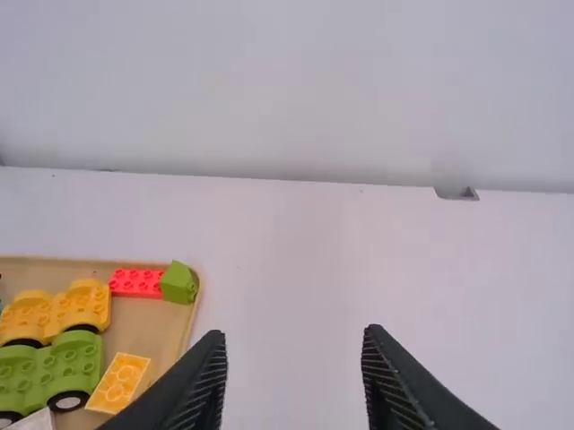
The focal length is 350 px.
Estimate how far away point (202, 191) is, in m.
0.540
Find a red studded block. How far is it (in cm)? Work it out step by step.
Position in the image: (128, 282)
Opposite edges: (109, 282), (159, 284)
Size in the image = sqrt((159 - 109)^2 + (284 - 282)^2) = 50 px
Physical size ≈ 5.7 cm
Distance from the camera = focal length * physical size / size in the image = 350 * 5.7 / 50 = 39.9 cm
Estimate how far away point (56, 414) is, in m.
0.285
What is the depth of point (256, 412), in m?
0.291
